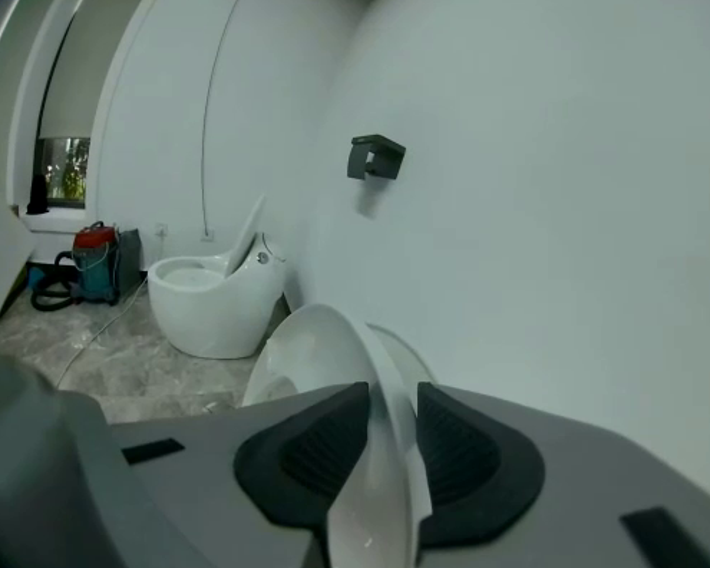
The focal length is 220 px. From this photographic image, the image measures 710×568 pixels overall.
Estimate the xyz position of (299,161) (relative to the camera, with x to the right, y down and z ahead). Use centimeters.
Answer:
(-43.1, -89.0, 145.6)

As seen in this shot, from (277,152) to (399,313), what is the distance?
1.458 m

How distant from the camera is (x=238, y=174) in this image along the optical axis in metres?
1.355

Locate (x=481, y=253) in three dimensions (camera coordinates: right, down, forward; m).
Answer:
(0.250, -0.061, 0.381)

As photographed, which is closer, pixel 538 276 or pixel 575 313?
pixel 575 313

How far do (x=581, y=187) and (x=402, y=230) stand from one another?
434 mm

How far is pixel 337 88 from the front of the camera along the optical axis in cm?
112.6

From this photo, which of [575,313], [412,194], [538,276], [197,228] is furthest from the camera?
[197,228]

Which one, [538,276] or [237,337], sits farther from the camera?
[237,337]

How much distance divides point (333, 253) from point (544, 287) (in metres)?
0.803

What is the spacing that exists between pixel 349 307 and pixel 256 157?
51.04 inches

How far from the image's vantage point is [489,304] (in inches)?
14.27

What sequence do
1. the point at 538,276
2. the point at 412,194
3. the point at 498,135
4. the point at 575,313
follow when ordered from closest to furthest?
the point at 575,313
the point at 538,276
the point at 498,135
the point at 412,194

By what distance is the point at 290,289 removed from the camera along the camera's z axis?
152.8 centimetres

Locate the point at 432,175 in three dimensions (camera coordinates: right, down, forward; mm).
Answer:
(192, -279, 491)

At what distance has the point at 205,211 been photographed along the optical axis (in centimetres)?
138.1

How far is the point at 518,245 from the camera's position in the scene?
31.5 cm

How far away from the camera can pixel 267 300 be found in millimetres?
993

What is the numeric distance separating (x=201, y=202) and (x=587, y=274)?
1.911 metres

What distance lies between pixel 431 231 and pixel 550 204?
27.2 centimetres

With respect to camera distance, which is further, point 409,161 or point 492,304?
point 409,161

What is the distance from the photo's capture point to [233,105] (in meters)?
1.120

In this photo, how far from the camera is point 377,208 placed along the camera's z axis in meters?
0.688
